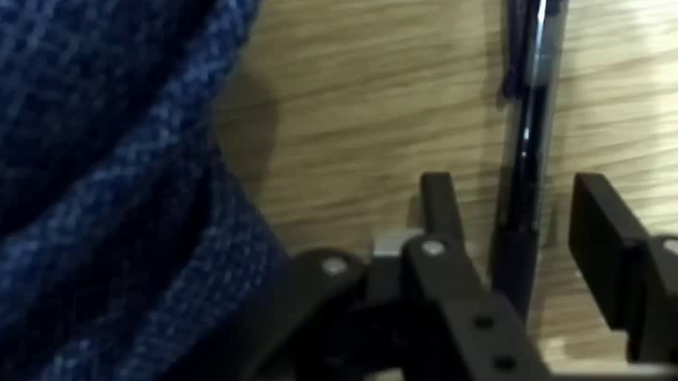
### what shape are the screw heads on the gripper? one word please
round

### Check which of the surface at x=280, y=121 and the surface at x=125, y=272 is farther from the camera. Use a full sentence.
Between the surface at x=280, y=121 and the surface at x=125, y=272, the more distant from the lens is the surface at x=280, y=121.

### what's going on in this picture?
a black gripper is reaching over a wooden surface with its fingers on either side of a dark pen, next to some rumpled blue fabric.

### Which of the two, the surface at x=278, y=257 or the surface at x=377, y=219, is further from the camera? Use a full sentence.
Of the surface at x=278, y=257 and the surface at x=377, y=219, the more remote from the camera is the surface at x=377, y=219.

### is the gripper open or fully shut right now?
it's open, with a gap between its two fingers.

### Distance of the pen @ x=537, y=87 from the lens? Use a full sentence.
In this image, the depth of the pen @ x=537, y=87 is roughly 0.16 meters.

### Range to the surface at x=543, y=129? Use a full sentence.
From the lens, the surface at x=543, y=129 is about 0.16 meters away.

